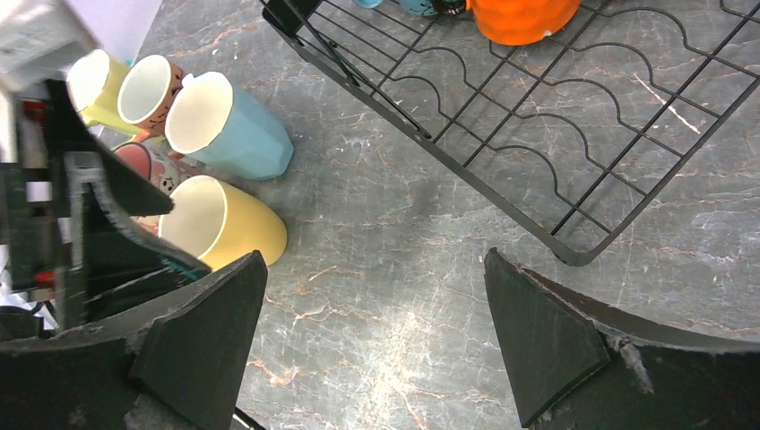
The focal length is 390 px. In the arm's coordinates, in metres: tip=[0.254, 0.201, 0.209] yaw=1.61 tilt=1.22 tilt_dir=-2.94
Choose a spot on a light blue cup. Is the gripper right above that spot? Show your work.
Light blue cup: at (225, 132)
Going straight down, the gripper lands at: (472, 300)
Offset right in the image ≈ -0.184 m
Offset up in the image ≈ 0.143 m
Image right, in the arm's axes = (cos(yaw), sin(yaw)) = (cos(1.61), sin(1.61)) = (-0.039, 0.999)
Image up, in the arm's axes = (-sin(yaw), cos(yaw)) = (-0.999, -0.039)
Move = offset right × image right + offset up × image up = -0.184 × (-0.039, 0.999) + 0.143 × (-0.999, -0.039) = (-0.136, -0.189) m
New position = tip + move = (0.254, 0.201) + (-0.136, -0.189) = (0.118, 0.012) m
Length of the move = √((-0.136)² + (-0.189)²) = 0.233 m
Lined up (within 0.02 m)? 0.233 ≥ 0.02, so no
